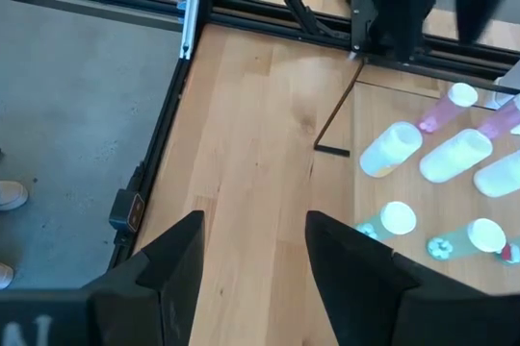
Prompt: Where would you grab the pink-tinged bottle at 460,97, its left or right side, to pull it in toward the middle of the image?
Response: Left

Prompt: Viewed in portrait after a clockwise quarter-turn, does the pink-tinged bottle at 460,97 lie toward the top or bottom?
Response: Bottom

